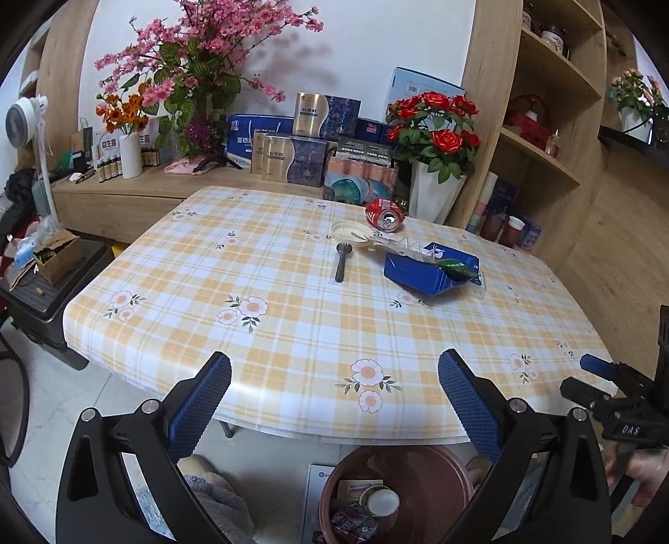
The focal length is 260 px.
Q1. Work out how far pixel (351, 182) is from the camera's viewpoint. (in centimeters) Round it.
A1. Depth: 68 centimeters.

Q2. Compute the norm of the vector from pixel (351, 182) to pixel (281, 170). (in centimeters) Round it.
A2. 29 centimeters

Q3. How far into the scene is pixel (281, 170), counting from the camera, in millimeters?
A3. That's 824 millimeters.

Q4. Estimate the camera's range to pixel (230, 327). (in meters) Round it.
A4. It's roughly 0.30 meters from the lens.

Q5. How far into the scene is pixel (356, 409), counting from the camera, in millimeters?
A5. Pixel (356, 409) sits about 251 millimeters away.

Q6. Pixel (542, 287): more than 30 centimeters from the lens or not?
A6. Yes

